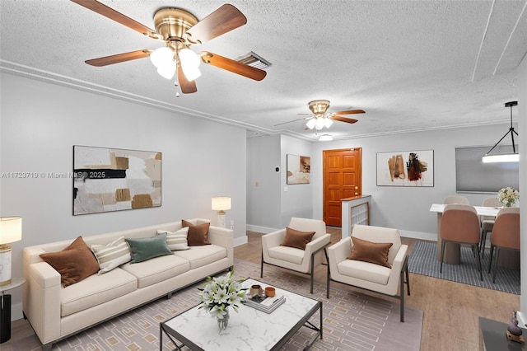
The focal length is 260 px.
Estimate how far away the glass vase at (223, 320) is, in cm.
195.3
